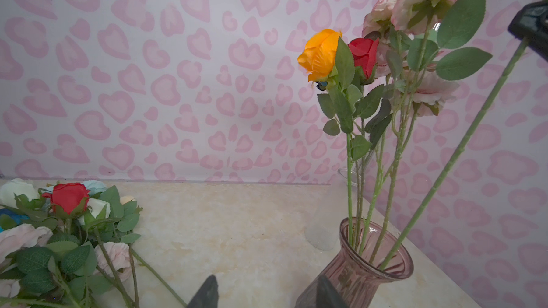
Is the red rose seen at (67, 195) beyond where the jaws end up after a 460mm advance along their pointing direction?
Nope
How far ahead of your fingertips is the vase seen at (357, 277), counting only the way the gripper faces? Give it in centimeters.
11.8cm or so.
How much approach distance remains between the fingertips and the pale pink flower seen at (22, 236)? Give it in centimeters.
The pale pink flower seen at (22, 236): 16.5cm.
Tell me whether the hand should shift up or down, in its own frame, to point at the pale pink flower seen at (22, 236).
The gripper should go down.
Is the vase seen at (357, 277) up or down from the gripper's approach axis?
Shift down.
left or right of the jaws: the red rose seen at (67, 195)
Should be left.
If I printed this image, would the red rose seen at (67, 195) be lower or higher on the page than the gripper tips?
The red rose seen at (67, 195) is higher in the image.
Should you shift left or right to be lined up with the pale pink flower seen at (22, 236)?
Confirmed: left.
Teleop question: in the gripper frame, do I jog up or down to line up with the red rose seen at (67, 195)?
Shift down.
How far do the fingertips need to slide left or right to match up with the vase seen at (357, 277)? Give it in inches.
4.8in right.
